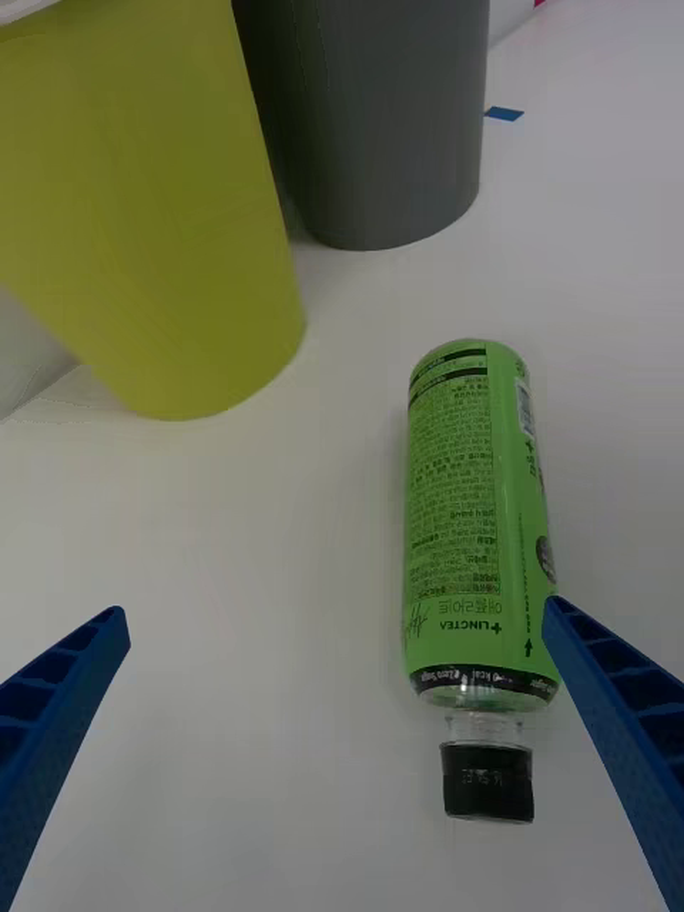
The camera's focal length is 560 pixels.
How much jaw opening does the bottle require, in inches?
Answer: About 2.3 in.
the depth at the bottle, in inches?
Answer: About 8.6 in.
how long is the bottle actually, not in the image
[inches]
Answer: About 7.9 in.
